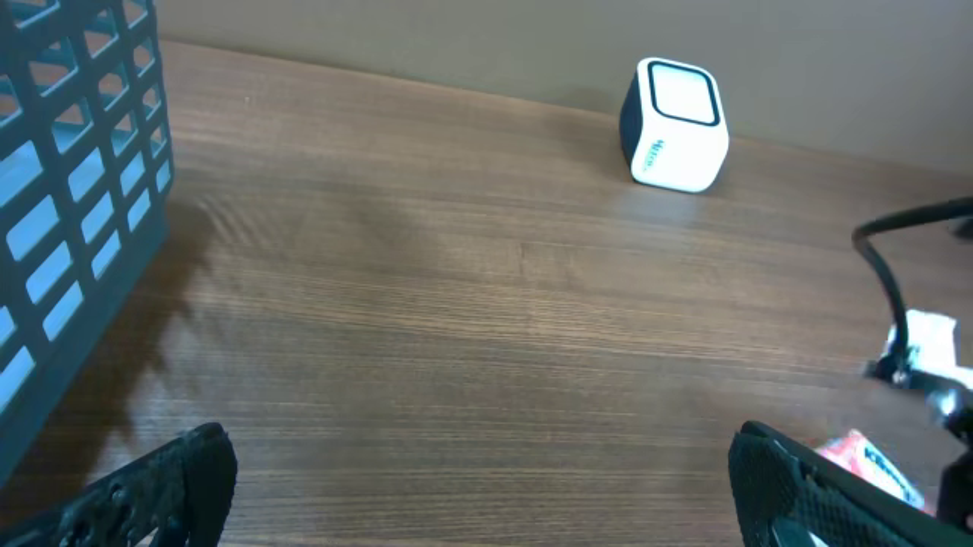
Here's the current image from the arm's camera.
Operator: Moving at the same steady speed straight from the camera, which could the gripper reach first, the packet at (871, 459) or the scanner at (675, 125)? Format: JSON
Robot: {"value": "the packet"}
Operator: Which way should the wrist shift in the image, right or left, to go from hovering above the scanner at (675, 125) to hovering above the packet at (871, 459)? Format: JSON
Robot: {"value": "right"}
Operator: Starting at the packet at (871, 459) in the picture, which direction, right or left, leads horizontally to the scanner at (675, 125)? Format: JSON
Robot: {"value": "left"}
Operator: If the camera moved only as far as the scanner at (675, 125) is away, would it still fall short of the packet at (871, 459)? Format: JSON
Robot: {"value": "no"}
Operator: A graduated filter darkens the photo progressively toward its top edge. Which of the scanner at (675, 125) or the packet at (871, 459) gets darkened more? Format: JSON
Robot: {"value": "the scanner"}
